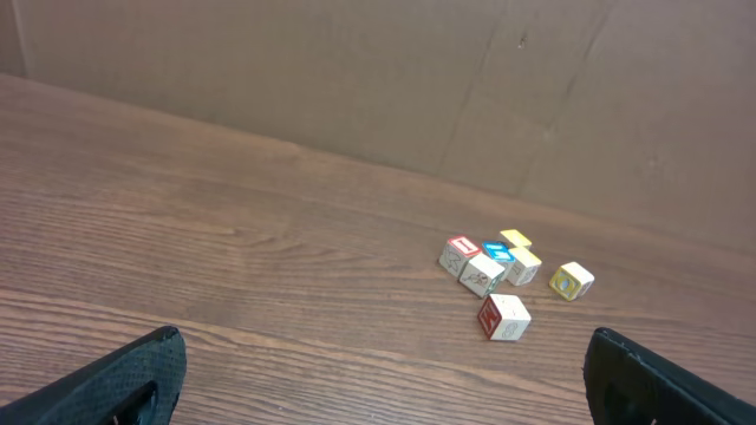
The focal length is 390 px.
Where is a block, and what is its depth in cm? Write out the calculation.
Pixel: (502, 316)
Edge pixels: (478, 316), (530, 318)
Size in pixels = √((530 - 478)² + (318 - 316)²) = 52 px
True size ≈ 4.6 cm
Distance from the camera = focal length · true size / size in pixels = 390 · 4.6 / 52 = 34.5 cm
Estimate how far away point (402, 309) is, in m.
0.352
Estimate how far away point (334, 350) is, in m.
0.295
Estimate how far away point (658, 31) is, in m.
0.534
